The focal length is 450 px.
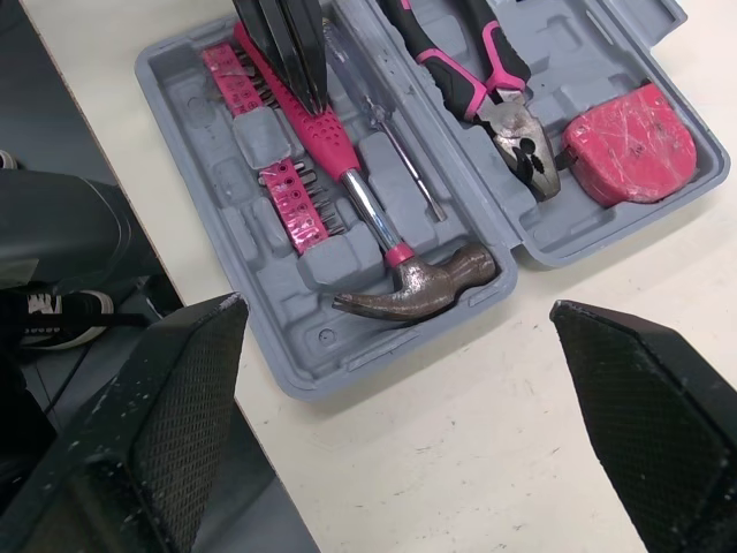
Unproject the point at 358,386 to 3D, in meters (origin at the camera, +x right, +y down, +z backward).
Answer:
(-0.005, 0.050, -0.209)

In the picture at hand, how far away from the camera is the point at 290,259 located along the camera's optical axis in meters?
0.215

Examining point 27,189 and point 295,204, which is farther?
point 27,189

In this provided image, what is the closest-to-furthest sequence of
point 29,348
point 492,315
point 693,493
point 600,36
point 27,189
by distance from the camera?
point 693,493
point 492,315
point 600,36
point 27,189
point 29,348

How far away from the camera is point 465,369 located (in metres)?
0.212

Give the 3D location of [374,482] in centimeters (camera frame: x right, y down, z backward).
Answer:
(0.2, 9.1, -20.0)

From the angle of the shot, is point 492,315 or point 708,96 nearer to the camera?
point 492,315

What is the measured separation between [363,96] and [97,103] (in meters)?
0.149

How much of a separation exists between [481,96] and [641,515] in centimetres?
20.8

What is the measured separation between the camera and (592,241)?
216 mm

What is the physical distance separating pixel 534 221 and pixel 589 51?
11.0 cm

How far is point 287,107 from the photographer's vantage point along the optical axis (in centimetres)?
22.8

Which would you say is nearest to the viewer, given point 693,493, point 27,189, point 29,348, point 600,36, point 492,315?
point 693,493

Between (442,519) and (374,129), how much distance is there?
0.620 ft

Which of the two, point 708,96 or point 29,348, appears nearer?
point 708,96

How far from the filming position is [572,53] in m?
0.250

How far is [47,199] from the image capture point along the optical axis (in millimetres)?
351

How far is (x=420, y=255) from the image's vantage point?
214 millimetres

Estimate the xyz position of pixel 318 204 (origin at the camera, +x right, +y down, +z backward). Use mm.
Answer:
(-25, -36, -220)

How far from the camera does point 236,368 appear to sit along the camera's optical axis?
0.094 metres

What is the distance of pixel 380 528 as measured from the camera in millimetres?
196

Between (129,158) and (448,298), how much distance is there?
18.4 cm

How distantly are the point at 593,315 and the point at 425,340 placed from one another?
0.377 ft
